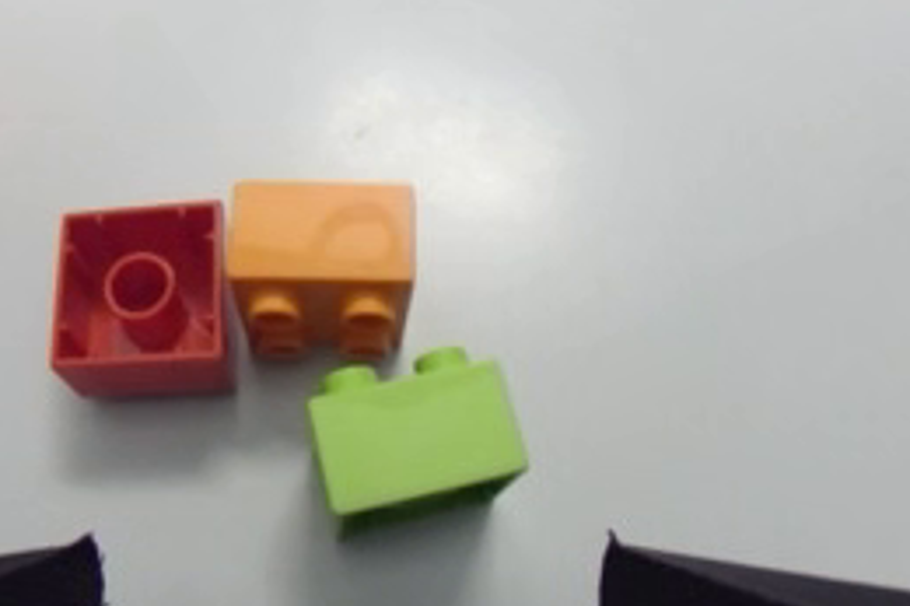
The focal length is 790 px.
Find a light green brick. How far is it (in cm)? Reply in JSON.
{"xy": [425, 443], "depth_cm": 12.2}
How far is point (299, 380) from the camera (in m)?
0.158
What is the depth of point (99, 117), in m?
0.179
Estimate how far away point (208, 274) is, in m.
0.151
